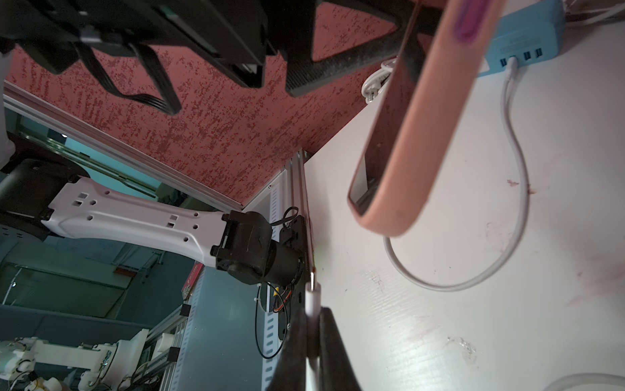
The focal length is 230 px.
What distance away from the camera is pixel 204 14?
69 millimetres

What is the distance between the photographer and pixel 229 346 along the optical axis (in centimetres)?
46.6

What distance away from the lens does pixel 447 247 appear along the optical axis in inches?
9.86

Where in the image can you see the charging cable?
(312,375)

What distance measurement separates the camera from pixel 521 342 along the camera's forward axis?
18.2 cm

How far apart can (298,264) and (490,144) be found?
1.018ft

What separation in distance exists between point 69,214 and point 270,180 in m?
0.456

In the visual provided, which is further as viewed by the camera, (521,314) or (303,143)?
(303,143)

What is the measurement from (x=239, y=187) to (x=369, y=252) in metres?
0.499

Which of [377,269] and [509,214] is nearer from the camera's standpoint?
[509,214]

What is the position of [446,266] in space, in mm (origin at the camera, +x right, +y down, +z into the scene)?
(143, 71, 243)

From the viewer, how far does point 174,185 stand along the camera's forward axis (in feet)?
2.095

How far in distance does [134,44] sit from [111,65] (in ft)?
1.725

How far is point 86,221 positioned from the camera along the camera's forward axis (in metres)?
0.268

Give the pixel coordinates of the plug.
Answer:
(313, 295)

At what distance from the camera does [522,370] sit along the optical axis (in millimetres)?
175

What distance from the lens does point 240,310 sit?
49.6 cm

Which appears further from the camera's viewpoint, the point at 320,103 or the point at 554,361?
the point at 320,103

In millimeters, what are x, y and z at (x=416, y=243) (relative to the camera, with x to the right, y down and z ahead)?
(126, 55, 277)
